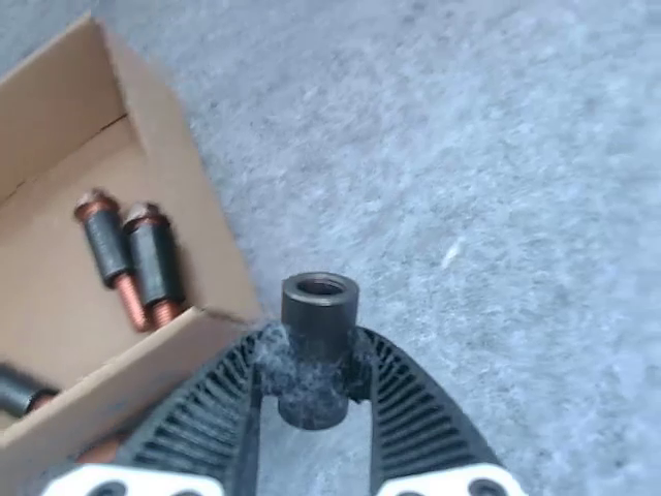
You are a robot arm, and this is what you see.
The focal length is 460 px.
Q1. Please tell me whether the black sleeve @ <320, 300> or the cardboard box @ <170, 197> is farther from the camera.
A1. the cardboard box

